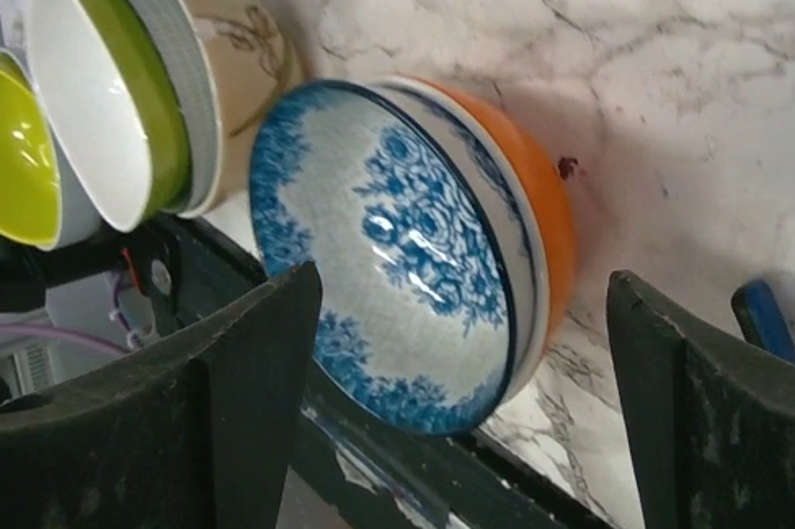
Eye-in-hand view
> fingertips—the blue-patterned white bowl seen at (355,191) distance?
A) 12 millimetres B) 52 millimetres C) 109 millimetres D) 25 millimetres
C) 109 millimetres
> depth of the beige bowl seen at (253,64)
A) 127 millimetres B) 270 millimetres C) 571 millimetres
B) 270 millimetres
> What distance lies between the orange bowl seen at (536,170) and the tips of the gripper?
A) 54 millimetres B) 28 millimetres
A) 54 millimetres
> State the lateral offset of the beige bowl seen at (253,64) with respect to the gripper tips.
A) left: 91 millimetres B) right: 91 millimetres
A) left: 91 millimetres
